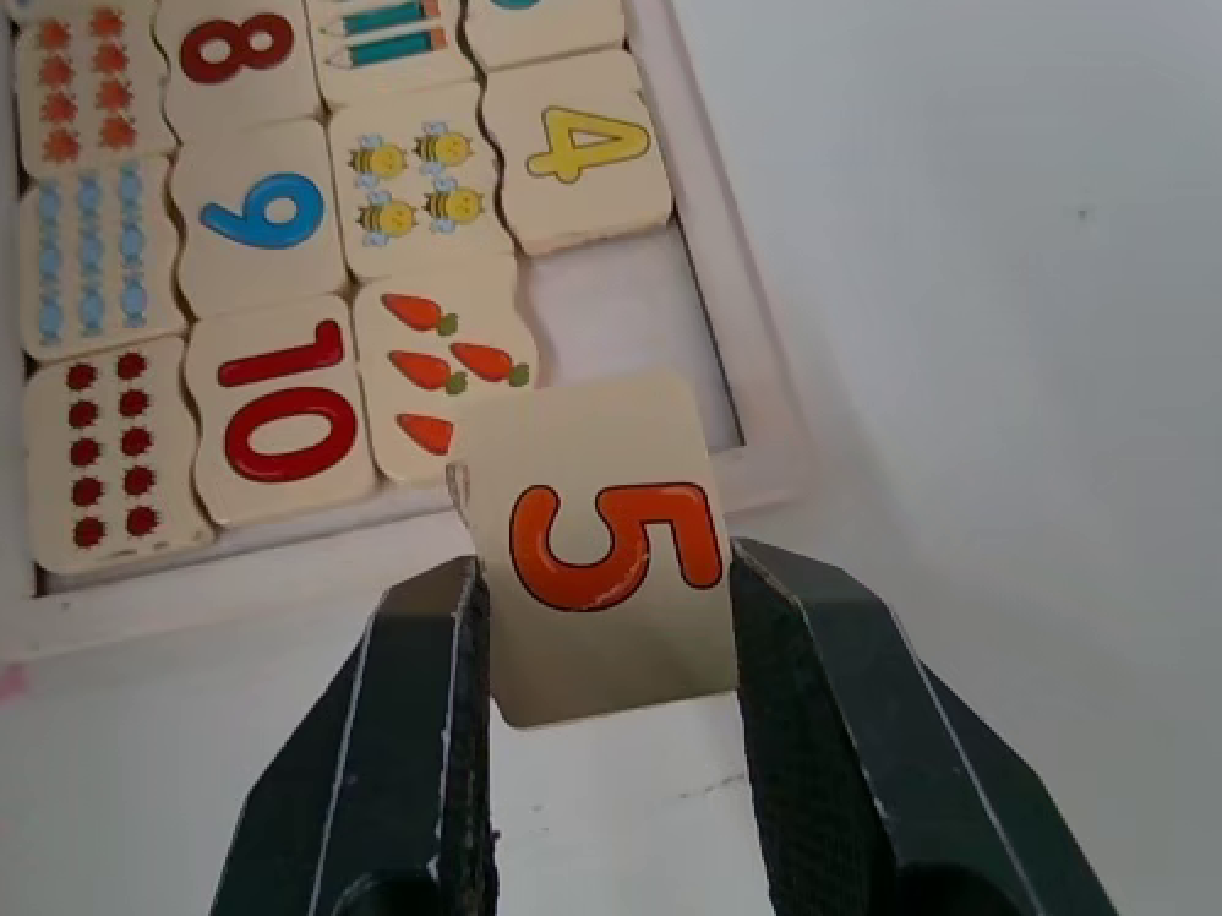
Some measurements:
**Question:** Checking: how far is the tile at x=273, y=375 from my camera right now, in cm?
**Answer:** about 15.5 centimetres

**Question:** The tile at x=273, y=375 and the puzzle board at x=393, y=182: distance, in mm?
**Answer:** about 40 millimetres

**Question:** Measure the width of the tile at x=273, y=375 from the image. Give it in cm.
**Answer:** about 2.6 centimetres

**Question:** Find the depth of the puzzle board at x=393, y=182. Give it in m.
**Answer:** about 0.163 metres

